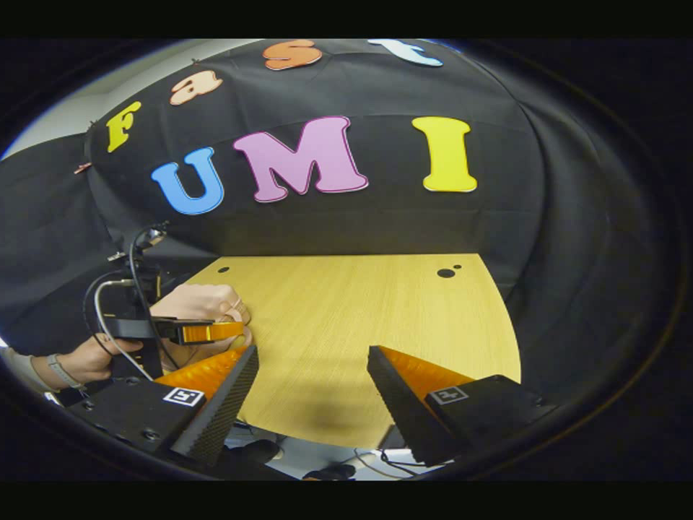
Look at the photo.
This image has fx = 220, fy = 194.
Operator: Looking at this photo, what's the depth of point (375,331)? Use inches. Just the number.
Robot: 19.0
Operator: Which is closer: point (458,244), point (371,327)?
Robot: point (371,327)
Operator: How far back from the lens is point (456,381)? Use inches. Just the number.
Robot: 3.4
